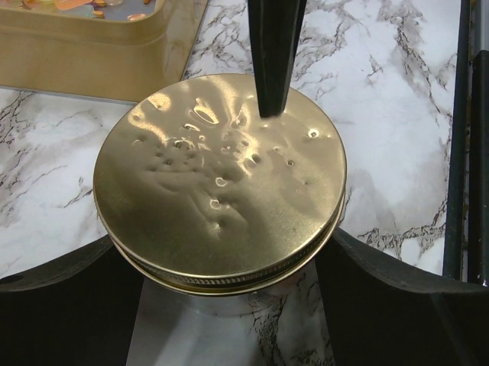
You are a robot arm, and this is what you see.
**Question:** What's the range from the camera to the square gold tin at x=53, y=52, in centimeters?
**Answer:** 16.9

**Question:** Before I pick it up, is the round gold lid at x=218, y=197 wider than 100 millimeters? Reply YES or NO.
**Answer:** NO.

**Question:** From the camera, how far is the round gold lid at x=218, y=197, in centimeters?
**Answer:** 8.9

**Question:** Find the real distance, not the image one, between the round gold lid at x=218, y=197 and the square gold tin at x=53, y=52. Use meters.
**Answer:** 0.152

